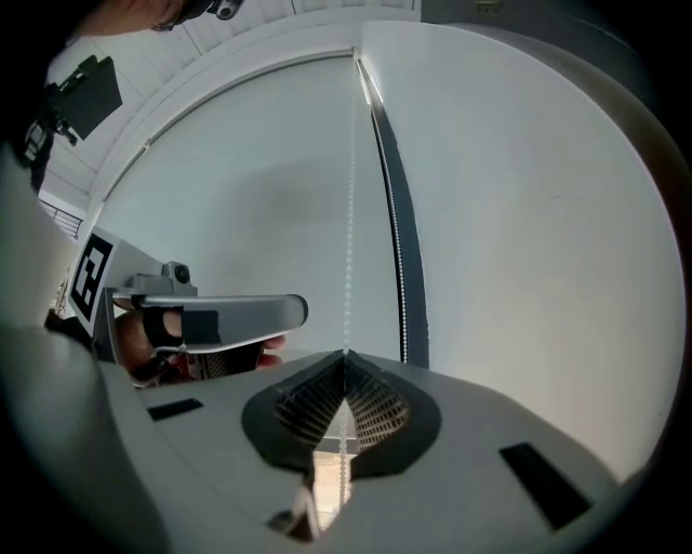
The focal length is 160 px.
How far away does point (335, 260) sit from the point where this was shot (cm)?
Answer:
Close to 27.6 cm.
How far away does point (305, 353) sit from the point where this was shot (cm)?
Answer:
Close to 25.0 cm.
How far away does point (268, 237) sit from the point where this was shot (cm)?
Answer:
Close to 29.9 cm.
